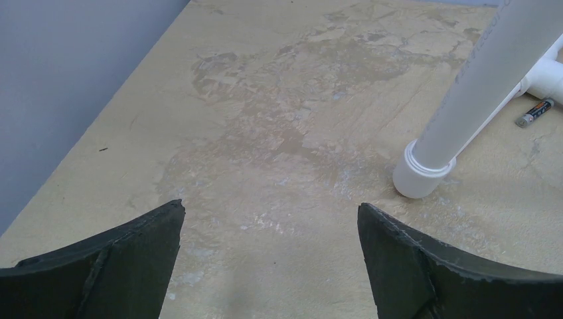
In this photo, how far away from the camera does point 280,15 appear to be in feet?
1.280

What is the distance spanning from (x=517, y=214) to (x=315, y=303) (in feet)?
0.578

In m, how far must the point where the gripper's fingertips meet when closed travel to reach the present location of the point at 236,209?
0.098

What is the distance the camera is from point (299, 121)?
0.287 meters

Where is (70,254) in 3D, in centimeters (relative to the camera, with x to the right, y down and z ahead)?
(-6.0, 2.6, 7.9)

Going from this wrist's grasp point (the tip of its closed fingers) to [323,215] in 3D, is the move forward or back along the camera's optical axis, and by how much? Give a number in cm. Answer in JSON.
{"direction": "forward", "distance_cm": 8.4}

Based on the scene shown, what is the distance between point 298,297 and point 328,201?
78 millimetres

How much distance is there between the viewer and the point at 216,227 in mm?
231

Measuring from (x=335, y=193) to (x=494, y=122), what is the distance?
177 millimetres

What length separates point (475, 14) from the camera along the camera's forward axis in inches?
14.71

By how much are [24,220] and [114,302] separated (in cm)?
23.1

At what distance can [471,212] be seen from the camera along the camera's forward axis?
0.228 meters

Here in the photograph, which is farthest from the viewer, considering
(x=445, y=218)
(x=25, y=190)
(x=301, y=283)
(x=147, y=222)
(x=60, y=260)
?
(x=25, y=190)

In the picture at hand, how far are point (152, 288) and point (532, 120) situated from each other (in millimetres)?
336

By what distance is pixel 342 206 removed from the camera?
0.774 ft

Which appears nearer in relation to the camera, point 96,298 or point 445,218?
point 96,298

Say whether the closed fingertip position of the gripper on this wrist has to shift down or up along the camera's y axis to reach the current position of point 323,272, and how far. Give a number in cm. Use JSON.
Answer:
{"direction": "down", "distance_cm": 5.7}

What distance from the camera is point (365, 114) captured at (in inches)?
11.33

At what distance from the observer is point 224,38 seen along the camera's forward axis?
0.368 m

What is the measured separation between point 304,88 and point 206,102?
0.107 metres

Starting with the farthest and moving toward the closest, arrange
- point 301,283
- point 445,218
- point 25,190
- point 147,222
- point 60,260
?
1. point 25,190
2. point 445,218
3. point 301,283
4. point 147,222
5. point 60,260

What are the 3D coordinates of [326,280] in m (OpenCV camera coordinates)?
(0.030, 0.086, 0.205)

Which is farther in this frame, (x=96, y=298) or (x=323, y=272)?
(x=323, y=272)

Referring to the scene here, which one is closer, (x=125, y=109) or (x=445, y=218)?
(x=445, y=218)

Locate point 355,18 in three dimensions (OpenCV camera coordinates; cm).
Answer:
(9.3, -19.2, 38.0)

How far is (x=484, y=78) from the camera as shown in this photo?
0.132 m

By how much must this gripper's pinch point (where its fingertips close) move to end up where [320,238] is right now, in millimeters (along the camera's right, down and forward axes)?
(35, 35, 74)
